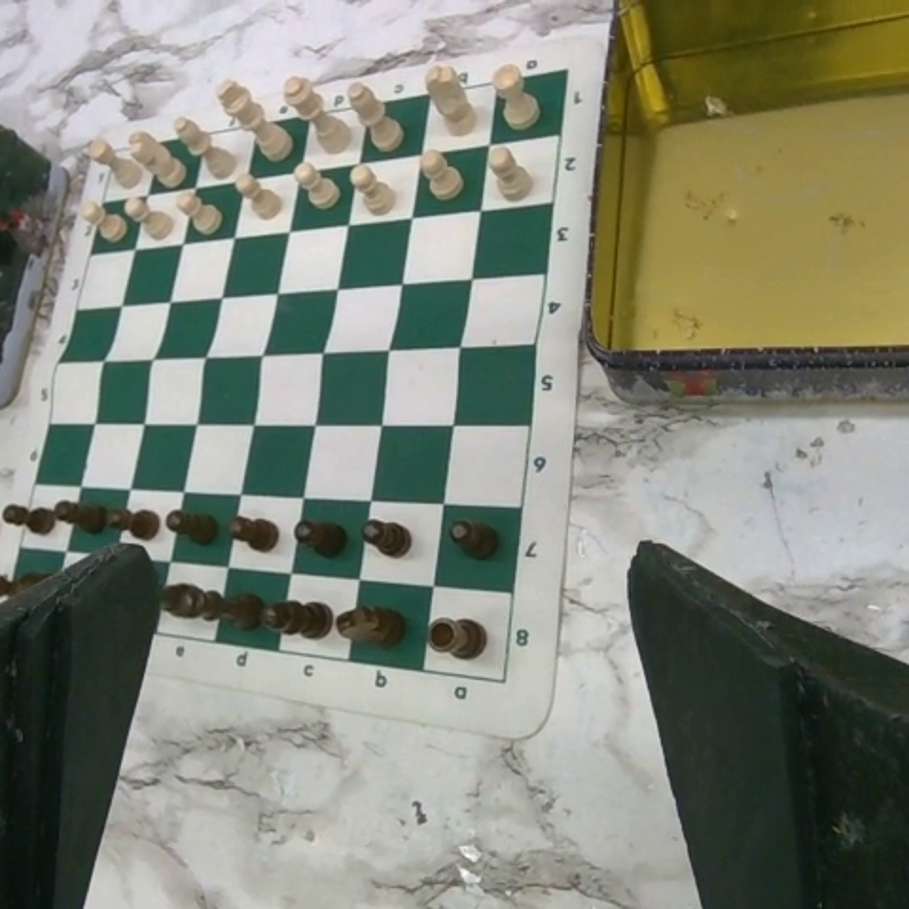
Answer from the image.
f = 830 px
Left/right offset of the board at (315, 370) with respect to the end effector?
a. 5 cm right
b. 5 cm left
b

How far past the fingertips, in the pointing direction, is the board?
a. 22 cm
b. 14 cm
a

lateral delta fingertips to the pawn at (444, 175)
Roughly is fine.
2 cm right

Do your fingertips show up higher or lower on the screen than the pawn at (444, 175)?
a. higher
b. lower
b

